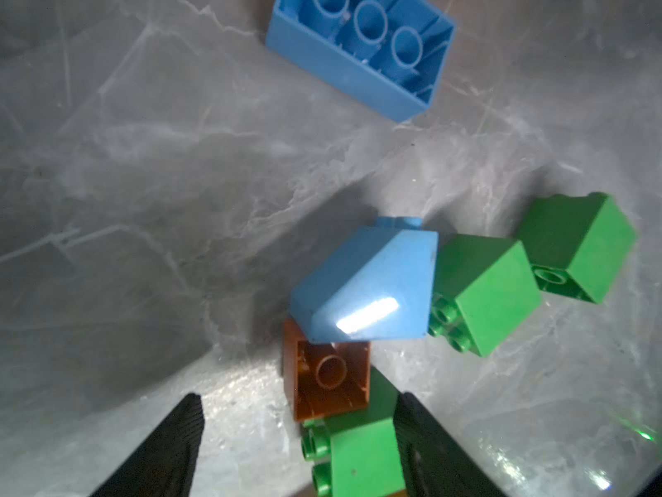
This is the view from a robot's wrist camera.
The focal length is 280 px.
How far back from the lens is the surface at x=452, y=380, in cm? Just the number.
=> 16.4
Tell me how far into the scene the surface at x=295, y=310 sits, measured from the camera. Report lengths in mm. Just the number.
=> 115
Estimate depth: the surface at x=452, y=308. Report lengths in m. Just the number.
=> 0.121
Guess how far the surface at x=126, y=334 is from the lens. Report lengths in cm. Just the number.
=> 9.9
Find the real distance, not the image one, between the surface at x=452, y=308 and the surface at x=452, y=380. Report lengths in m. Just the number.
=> 0.066
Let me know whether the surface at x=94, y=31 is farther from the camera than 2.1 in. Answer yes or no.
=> Yes.
